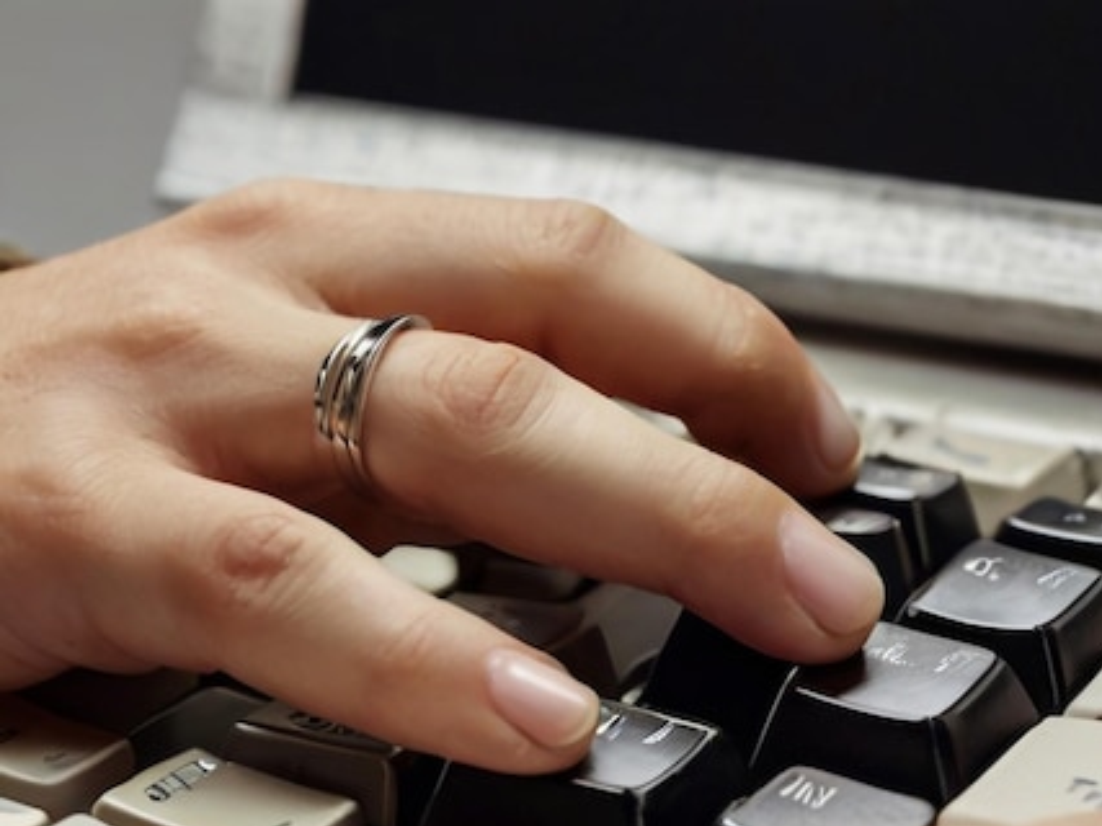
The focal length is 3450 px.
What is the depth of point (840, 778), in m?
0.280
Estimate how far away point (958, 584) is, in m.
0.305
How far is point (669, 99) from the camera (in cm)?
37.5
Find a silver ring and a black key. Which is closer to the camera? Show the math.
Silver ring: pixel (354, 391), depth ~ 31.0 cm
Black key: pixel (600, 811), depth ~ 27.5 cm
Comparison: 27.5 < 31.0
Closer: black key
